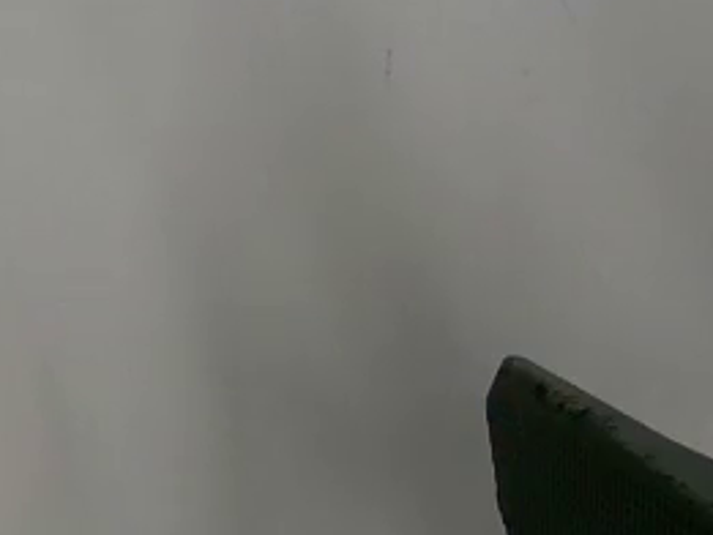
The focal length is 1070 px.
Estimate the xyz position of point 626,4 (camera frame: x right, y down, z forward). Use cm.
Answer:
(6.2, -6.2, 27.3)

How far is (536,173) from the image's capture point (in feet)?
0.868

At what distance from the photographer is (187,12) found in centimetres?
30.8

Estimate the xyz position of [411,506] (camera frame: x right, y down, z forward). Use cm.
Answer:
(1.2, 5.4, 24.5)

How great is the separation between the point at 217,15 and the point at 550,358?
0.442 feet

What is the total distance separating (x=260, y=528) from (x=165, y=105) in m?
0.122

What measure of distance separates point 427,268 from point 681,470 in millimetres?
153

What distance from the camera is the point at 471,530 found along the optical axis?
241 millimetres

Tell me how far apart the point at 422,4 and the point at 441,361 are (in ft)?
0.314

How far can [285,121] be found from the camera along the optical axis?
287 millimetres

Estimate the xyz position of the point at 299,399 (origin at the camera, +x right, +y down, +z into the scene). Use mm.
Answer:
(-14, 32, 260)

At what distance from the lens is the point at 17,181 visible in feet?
0.997

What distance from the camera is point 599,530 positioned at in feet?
0.388

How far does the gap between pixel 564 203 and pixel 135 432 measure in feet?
0.386

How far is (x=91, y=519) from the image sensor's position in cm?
26.2

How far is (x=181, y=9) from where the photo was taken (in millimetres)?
308

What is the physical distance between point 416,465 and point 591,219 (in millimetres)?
69

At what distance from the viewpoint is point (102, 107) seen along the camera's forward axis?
0.998 ft
